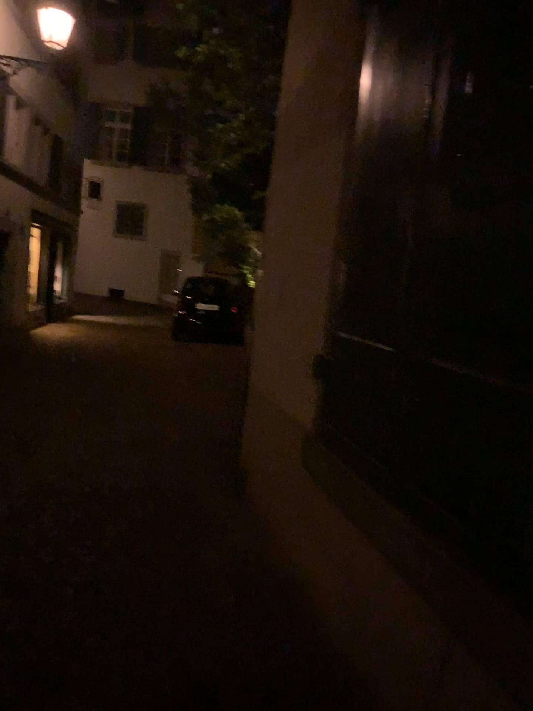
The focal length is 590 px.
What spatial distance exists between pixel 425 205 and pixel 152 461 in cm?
359

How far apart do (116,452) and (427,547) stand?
12.2 feet

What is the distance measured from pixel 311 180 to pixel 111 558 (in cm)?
223

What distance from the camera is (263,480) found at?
3.25m

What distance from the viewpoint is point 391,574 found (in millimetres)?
1847

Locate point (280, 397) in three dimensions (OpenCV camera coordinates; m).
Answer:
(0.08, 0.26, 3.06)

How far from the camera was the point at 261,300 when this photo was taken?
11.3ft

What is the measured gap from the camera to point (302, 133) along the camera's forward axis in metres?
3.07

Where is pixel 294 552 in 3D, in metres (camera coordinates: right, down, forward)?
(0.13, 0.95, 2.74)

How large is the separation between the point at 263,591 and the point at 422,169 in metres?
2.12

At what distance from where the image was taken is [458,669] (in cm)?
146

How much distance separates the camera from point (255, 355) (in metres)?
3.42

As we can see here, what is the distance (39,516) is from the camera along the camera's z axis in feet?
11.7

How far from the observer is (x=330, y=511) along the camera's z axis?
7.65ft

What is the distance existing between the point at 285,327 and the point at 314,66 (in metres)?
1.32

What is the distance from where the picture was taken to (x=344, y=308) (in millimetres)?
2465

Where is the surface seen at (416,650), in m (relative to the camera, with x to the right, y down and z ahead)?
(0.42, 0.84, 1.64)
